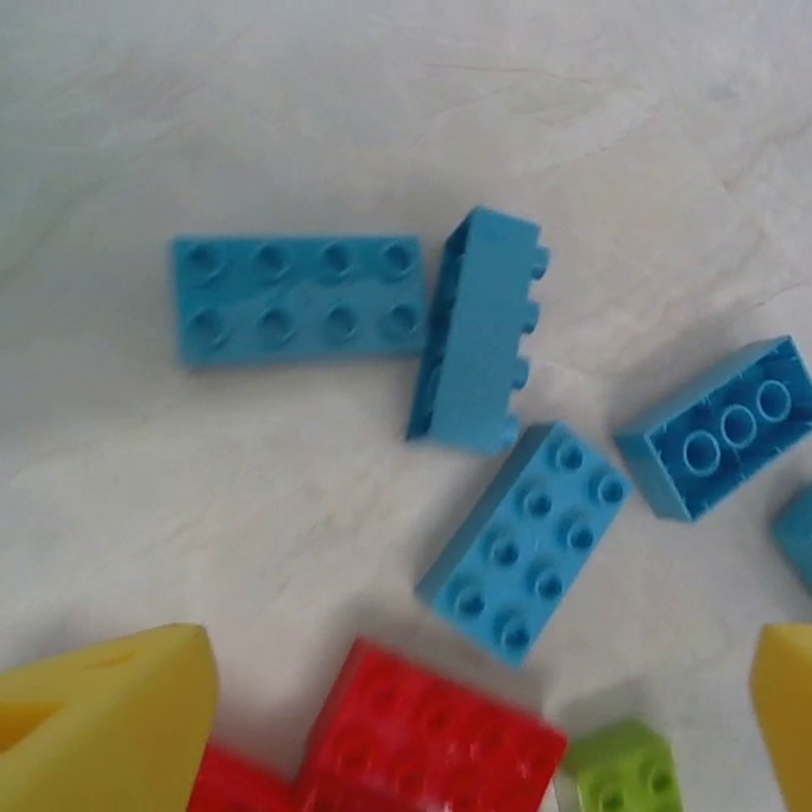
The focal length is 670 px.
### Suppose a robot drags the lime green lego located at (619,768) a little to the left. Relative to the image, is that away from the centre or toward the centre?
toward the centre

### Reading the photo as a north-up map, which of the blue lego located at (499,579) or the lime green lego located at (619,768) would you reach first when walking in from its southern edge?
the lime green lego

